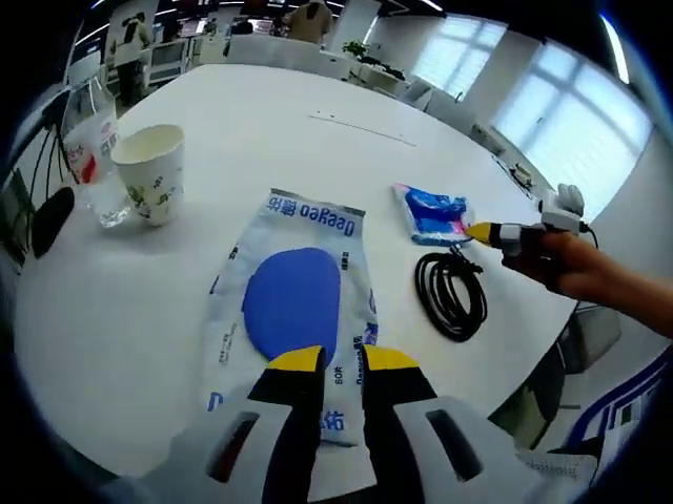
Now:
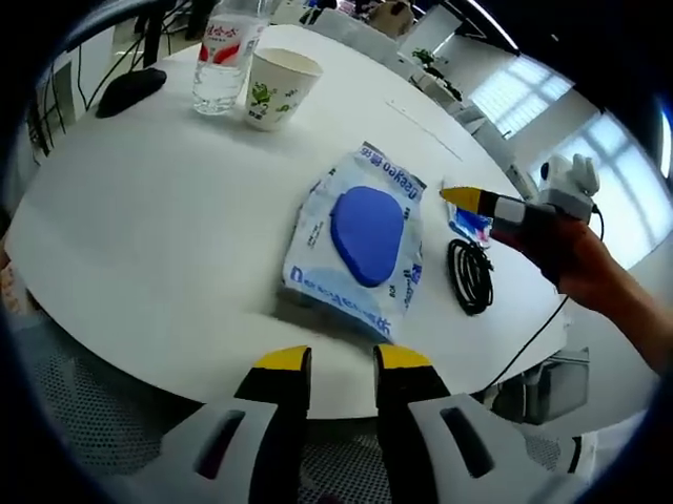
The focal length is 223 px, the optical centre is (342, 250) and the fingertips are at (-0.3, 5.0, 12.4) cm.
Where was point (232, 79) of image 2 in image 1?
[112, 185]
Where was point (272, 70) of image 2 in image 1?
[130, 169]
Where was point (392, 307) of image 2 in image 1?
[342, 395]
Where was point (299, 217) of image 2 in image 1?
[203, 335]
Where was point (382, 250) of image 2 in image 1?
[316, 326]
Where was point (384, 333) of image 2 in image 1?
[336, 428]
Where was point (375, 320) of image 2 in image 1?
[323, 417]
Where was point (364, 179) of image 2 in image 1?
[277, 241]
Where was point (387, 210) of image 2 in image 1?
[315, 269]
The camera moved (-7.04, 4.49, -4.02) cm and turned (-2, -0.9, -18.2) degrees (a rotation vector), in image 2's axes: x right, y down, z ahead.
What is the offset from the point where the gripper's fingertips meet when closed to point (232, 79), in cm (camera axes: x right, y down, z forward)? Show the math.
Same point in image 1: (112, 185)
Lens distortion: too large to triangulate
Depth by eye ≈ 14.6 cm
Right of the camera ≈ -10.6 cm
Down from the camera ≈ -16.5 cm
Offset = (right, down, depth) - fingertips = (-10.6, -16.5, 14.6) - (-0.3, 5.0, 12.4) = (-10.3, -21.5, 2.2) cm
Would the fingertips close on that exact spot? no
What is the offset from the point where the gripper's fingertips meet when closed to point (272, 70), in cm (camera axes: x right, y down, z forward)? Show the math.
Same point in image 1: (130, 169)
Lens distortion: too large to triangulate
Depth by eye ≈ 13.6 cm
Right of the camera ≈ -6.0 cm
Down from the camera ≈ -15.4 cm
Offset = (right, down, depth) - fingertips = (-6.0, -15.4, 13.6) - (-0.3, 5.0, 12.4) = (-5.7, -20.4, 1.2) cm
Would the fingertips close on that exact spot? no
